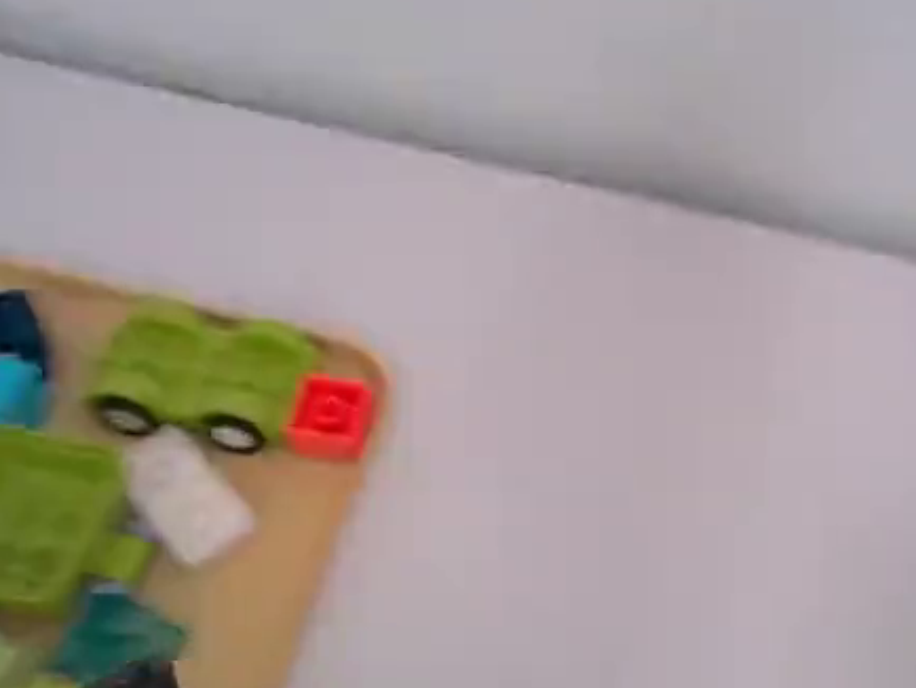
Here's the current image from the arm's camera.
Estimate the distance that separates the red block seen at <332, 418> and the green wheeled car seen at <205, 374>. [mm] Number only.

62

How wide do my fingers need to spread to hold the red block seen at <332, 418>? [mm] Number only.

36

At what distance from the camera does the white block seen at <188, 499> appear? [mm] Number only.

351

